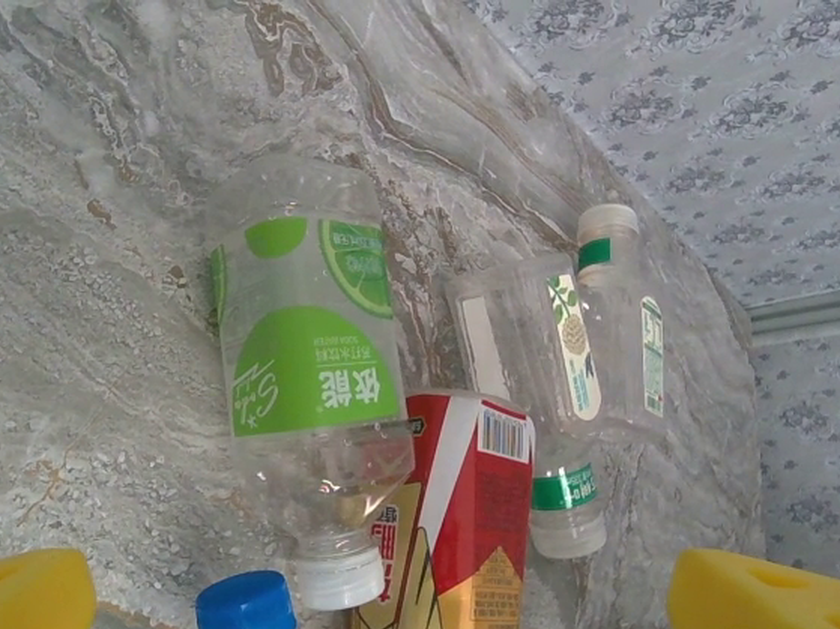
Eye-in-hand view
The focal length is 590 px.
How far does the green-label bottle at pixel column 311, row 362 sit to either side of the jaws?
Left 2.2 cm

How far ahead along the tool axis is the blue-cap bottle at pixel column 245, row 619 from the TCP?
5.7 cm

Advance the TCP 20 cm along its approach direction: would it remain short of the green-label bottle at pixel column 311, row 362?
No

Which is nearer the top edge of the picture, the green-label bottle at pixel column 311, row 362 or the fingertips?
The green-label bottle at pixel column 311, row 362

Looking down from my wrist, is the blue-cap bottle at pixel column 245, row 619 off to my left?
Yes

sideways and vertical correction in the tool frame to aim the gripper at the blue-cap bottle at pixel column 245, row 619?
Left 4.0 cm, down 7.5 cm

